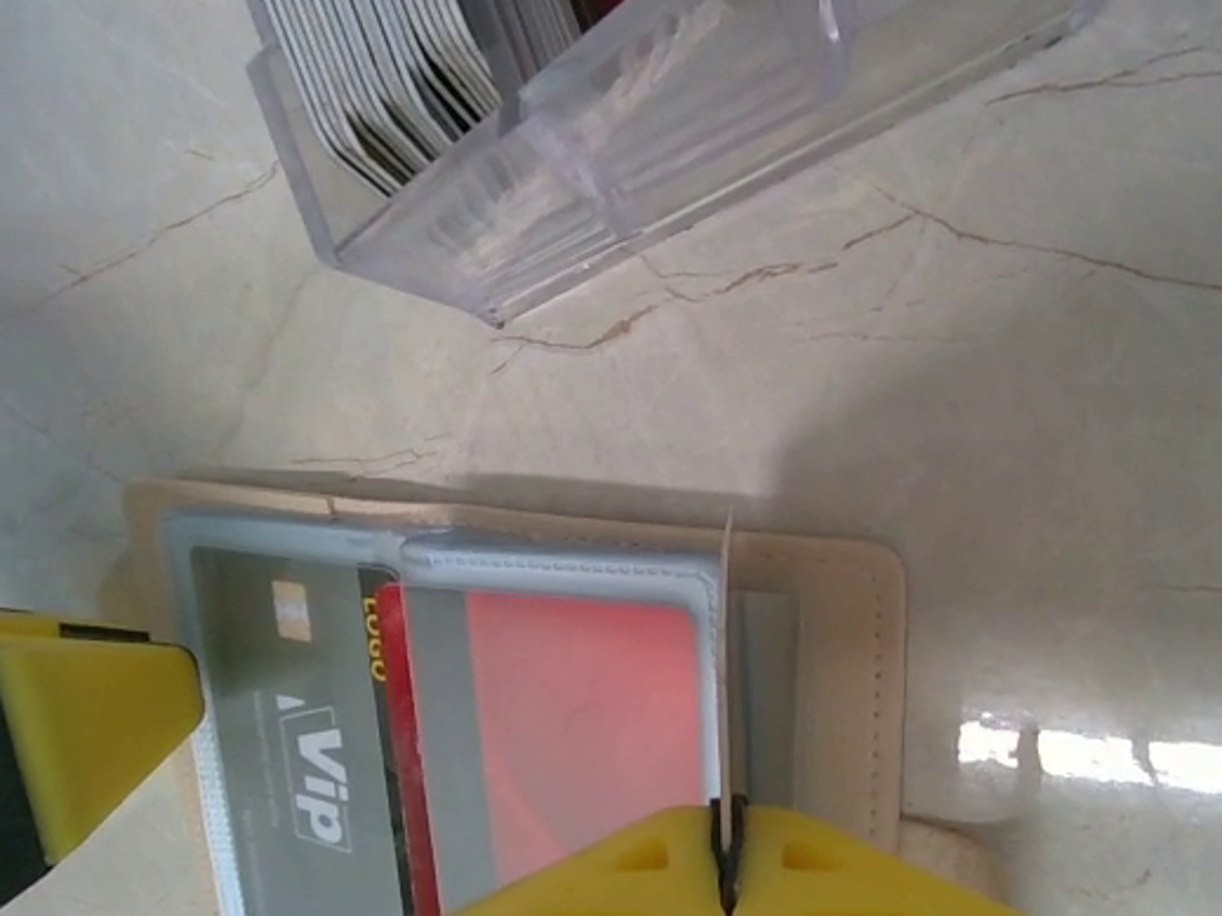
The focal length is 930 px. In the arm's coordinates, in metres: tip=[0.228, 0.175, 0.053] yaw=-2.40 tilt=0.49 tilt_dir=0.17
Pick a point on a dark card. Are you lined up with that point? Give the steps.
Dark card: at (290, 733)
Where the gripper would land: (852, 702)
Gap right in the image ≈ -0.110 m
Gap up in the image ≈ -0.023 m
Image right, in the arm's axes = (cos(yaw), sin(yaw)) = (cos(-2.40), sin(-2.40)) = (-0.737, -0.675)
Image up, in the arm's axes = (-sin(yaw), cos(yaw)) = (0.675, -0.737)
Move = gap right · image right + gap up · image up = -0.110 · (-0.737, -0.675) + (-0.023) · (0.675, -0.737) = (0.066, 0.091) m
Target = tip + move = (0.228, 0.175) + (0.066, 0.091) = (0.294, 0.266) m
Length of the move = √(0.066² + 0.091²) = 0.112 m
Lined up (within 0.02 m)? 0.112 ≥ 0.02, so no
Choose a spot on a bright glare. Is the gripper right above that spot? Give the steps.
Bright glare: at (1150, 766)
Where the gripper would land: (852, 702)
Gap right in the image ≈ 0.039 m
Gap up in the image ≈ -0.003 m
Image right, in the arm's axes = (cos(yaw), sin(yaw)) = (cos(-2.40), sin(-2.40)) = (-0.737, -0.675)
Image up, in the arm's axes = (-sin(yaw), cos(yaw)) = (0.675, -0.737)
Move = gap right · image right + gap up · image up = 0.039 · (-0.737, -0.675) + (-0.003) · (0.675, -0.737) = (-0.031, -0.024) m
Target = tip + move = (0.228, 0.175) + (-0.031, -0.024) = (0.197, 0.151) m
Length of the move = √((-0.031)² + (-0.024)²) = 0.039 m
Lined up (within 0.02 m)? 0.039 ≥ 0.02, so no
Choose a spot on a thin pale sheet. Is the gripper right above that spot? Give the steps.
Thin pale sheet: at (726, 651)
Where the gripper would land: (852, 702)
Gap right in the image ≈ -0.017 m
Gap up in the image ≈ 0.007 m
Image right, in the arm's axes = (cos(yaw), sin(yaw)) = (cos(-2.40), sin(-2.40)) = (-0.737, -0.675)
Image up, in the arm's axes = (-sin(yaw), cos(yaw)) = (0.675, -0.737)
Move = gap right · image right + gap up · image up = -0.017 · (-0.737, -0.675) + 0.007 · (0.675, -0.737) = (0.017, 0.006) m
Target = tip + move = (0.228, 0.175) + (0.017, 0.006) = (0.245, 0.181) m
Length of the move = √(0.017² + 0.006²) = 0.018 m
Lined up (within 0.02 m)? 0.018 < 0.02, so yes
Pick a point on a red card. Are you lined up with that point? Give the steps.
Red card: at (573, 733)
Where the gripper would land: (852, 702)
Gap right in the image ≈ -0.043 m
Gap up in the image ≈ -0.010 m
Image right, in the arm's axes = (cos(yaw), sin(yaw)) = (cos(-2.40), sin(-2.40)) = (-0.737, -0.675)
Image up, in the arm's axes = (-sin(yaw), cos(yaw)) = (0.675, -0.737)
Move = gap right · image right + gap up · image up = -0.043 · (-0.737, -0.675) + (-0.010) · (0.675, -0.737) = (0.025, 0.036) m
Target = tip + move = (0.228, 0.175) + (0.025, 0.036) = (0.253, 0.211) m
Length of the move = √(0.025² + 0.036²) = 0.044 m
Lined up (within 0.02 m)? 0.044 ≥ 0.02, so no
